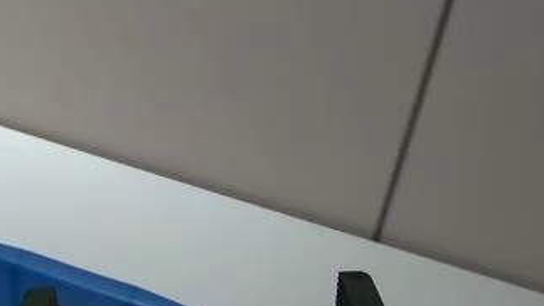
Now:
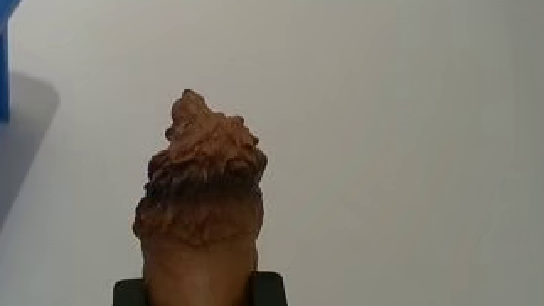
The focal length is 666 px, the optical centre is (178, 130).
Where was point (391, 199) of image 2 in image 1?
out of view
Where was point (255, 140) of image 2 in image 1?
out of view
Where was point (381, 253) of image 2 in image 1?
out of view
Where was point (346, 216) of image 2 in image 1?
out of view
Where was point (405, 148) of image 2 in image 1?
out of view
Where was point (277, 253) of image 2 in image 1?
out of view
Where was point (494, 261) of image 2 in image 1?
out of view
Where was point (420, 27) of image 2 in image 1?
out of view
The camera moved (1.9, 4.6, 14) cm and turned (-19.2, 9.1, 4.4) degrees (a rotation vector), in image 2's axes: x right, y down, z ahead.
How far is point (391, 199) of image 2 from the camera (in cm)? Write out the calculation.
Match in image 1: out of view, so can't triangulate
Depth by eye ≈ 28.9 cm
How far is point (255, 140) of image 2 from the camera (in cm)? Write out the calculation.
Match in image 1: out of view, so can't triangulate
Depth by eye ≈ 17.5 cm
